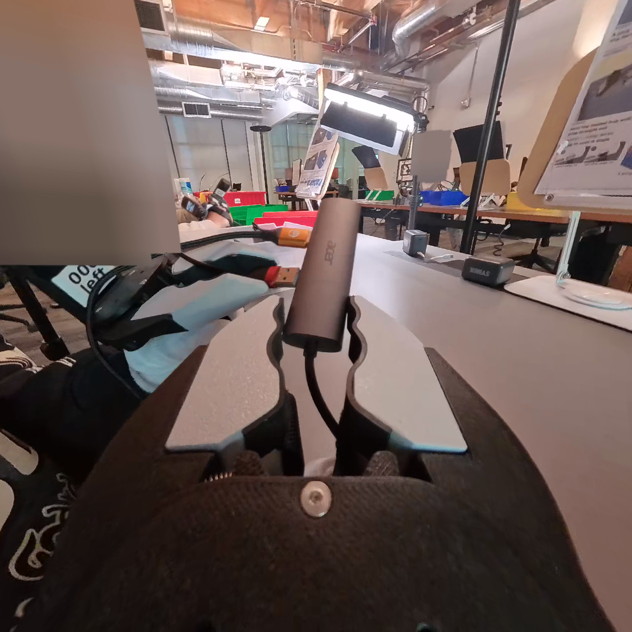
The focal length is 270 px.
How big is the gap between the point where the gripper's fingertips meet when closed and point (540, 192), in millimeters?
548

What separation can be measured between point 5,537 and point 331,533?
0.794ft

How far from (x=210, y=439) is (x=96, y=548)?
0.080 ft

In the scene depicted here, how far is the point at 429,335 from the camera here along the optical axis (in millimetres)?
366

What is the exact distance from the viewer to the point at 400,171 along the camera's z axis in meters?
3.714

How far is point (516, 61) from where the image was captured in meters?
3.757

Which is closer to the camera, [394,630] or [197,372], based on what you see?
[394,630]

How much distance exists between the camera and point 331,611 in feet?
0.124

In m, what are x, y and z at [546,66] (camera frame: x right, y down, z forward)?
(3.040, -3.288, 3.501)

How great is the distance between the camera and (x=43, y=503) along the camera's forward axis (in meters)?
0.187

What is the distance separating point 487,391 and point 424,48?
18.729ft

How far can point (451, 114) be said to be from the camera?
4744 mm

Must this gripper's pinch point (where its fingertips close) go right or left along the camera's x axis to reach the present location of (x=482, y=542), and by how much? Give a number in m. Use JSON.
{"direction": "right", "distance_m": 0.028}

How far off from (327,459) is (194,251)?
18.7 centimetres

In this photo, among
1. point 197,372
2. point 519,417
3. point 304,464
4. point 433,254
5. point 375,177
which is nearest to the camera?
point 197,372

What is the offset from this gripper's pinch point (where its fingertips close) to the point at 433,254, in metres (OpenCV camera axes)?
(0.336, -0.166, 0.614)

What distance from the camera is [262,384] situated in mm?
78

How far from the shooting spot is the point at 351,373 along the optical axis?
8.4 cm

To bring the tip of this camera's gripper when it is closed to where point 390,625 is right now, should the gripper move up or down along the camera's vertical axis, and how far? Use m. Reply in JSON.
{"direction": "down", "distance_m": 0.051}

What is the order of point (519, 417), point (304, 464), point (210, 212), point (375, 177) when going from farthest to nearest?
point (375, 177)
point (210, 212)
point (519, 417)
point (304, 464)

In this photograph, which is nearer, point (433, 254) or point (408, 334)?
point (408, 334)

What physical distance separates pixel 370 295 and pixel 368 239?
547mm

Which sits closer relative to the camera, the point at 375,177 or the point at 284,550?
the point at 284,550

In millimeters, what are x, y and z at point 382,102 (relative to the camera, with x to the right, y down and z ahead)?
(187, -600, 746)

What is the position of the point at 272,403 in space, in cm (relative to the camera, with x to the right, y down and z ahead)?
(-1.2, 2.4, 7.3)

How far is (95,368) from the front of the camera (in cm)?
23.3

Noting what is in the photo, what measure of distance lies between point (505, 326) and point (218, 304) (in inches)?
15.92
